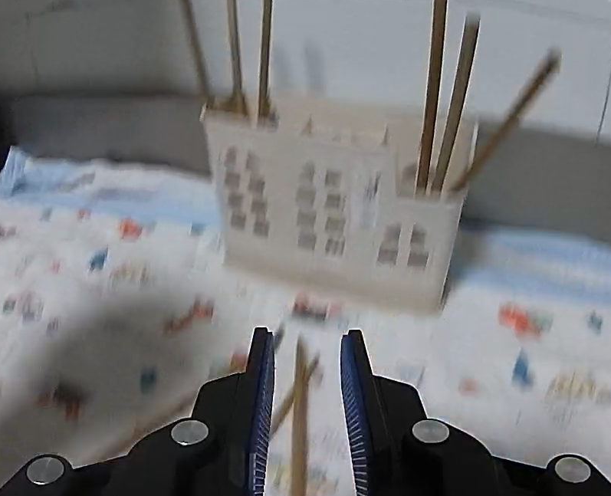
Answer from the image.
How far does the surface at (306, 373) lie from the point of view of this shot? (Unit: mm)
About 320 mm.

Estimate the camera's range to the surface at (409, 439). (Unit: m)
It's 0.078 m away.

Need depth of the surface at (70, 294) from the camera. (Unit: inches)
About 15.1 in from the camera.

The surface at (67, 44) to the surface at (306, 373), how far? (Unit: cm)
47.2 cm or so.

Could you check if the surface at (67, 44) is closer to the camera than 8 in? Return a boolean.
False

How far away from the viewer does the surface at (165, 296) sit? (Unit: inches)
That's 15.1 in.

